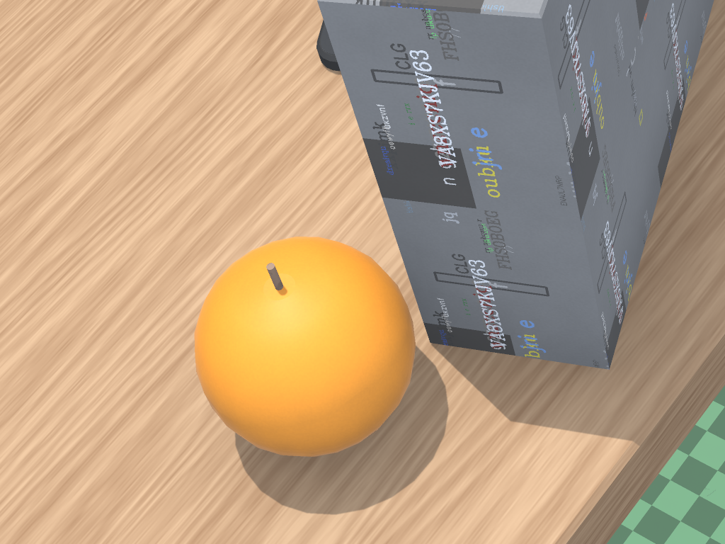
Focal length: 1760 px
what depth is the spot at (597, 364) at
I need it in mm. 549 mm
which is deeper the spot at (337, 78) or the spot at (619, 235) the spot at (337, 78)
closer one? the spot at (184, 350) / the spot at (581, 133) the spot at (581, 133)
